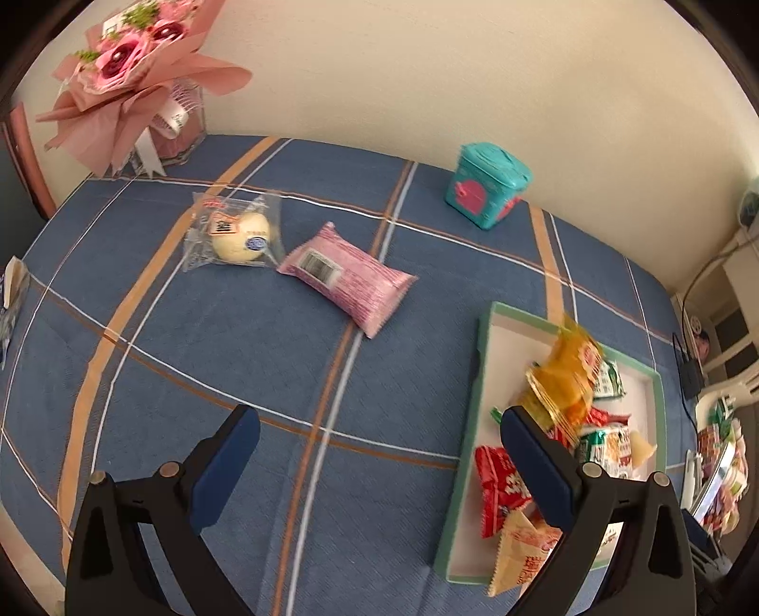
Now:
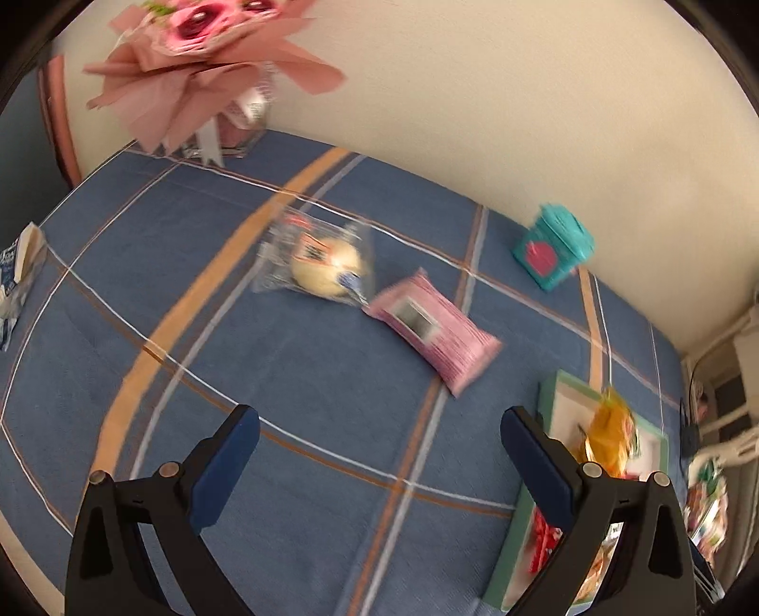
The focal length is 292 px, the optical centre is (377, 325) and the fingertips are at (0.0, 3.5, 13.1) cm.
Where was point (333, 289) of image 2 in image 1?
[244, 254]
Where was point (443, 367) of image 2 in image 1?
[351, 309]
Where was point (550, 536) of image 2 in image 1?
[501, 490]
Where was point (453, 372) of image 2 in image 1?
[361, 312]
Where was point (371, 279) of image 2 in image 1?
[279, 240]
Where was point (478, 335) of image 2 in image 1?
[385, 272]
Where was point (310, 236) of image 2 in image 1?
[221, 213]
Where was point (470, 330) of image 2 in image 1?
[374, 268]
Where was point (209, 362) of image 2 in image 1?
[150, 336]
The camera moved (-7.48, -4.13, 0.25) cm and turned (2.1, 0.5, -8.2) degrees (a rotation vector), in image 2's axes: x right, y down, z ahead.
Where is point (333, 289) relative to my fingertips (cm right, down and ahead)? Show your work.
Match in image 1: (244, 254)
Lens distortion: too large to triangulate
Depth: about 23.4 cm
Right of the camera = (x - centre x) * depth / focal length = (333 - 377) * 23.4 / 292 = -3.5 cm
Down from the camera = (y - centre y) * depth / focal length = (289 - 325) * 23.4 / 292 = -2.9 cm
From the fingertips = (right, down, depth) - fingertips = (-3.5, -2.9, 23.4) - (0.0, 3.5, 13.1) = (-3.5, -6.4, 10.3) cm
Between the fingers? no
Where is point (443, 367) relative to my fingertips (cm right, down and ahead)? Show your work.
Match in image 1: (351, 309)
Lens distortion: small
With the camera's turn undone = (351, 309) rotated by (-2.1, -0.5, 8.2) degrees = (350, 316)
Disparity in x = 350 - 443 = -93 px
Pixels from centre = 350 - 377 = -27 px
Depth = (focal length * move right - pixels from centre * move ahead) / disparity = (292 * (-7.48) - (-27) * 0.25) / (-93) = (-2184.16 - (-6.75)) / (-93) = -2177.41 / (-93) = 23.4 cm
Right of the camera: about 5.4 cm
Down from the camera: about 3.5 cm
From the fingertips = (right, down, depth) - fingertips = (5.4, 3.5, 23.4) - (0.0, 3.5, 13.1) = (5.4, 0.0, 10.3) cm
Between the fingers? no
